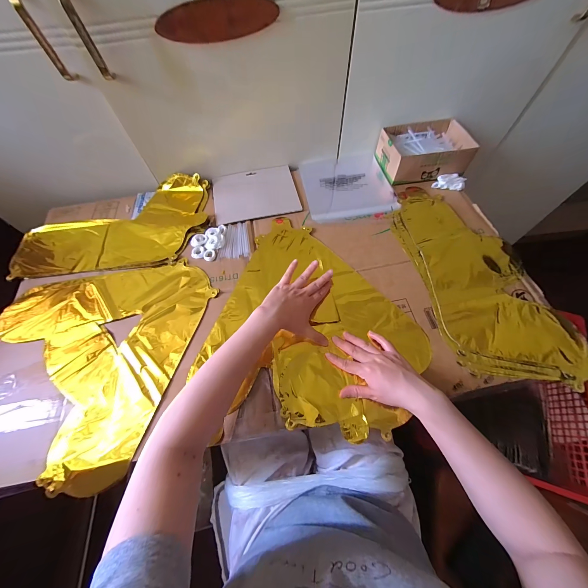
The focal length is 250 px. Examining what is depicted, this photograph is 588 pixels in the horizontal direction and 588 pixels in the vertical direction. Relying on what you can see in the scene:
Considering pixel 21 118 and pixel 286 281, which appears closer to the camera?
pixel 286 281

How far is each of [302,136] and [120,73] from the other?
38.2cm

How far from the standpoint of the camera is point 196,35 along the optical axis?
1.358ft

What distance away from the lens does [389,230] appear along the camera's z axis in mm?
532

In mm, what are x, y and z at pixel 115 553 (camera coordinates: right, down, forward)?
(-146, 213, 203)

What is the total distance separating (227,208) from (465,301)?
0.536 meters

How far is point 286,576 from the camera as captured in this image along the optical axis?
0.239m

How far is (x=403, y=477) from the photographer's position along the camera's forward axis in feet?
1.681

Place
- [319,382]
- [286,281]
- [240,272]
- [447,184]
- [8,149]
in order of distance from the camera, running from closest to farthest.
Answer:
[319,382] → [286,281] → [240,272] → [447,184] → [8,149]

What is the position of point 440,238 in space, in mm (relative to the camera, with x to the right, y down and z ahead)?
(296, -111, 500)

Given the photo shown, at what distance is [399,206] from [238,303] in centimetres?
41.5

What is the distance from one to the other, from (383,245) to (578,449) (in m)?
0.735

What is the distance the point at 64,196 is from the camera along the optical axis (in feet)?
3.746

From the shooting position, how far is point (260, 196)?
628mm

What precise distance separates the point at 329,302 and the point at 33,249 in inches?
26.61

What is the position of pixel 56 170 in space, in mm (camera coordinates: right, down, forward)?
(-1022, -530, 1067)

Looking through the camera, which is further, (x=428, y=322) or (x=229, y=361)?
(x=428, y=322)

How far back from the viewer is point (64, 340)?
1.445ft

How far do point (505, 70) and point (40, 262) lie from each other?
44.81 inches

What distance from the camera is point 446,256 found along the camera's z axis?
0.481m

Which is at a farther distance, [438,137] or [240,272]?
[438,137]

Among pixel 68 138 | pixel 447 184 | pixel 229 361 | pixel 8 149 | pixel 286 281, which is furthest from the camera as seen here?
pixel 68 138

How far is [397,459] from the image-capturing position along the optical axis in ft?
1.739
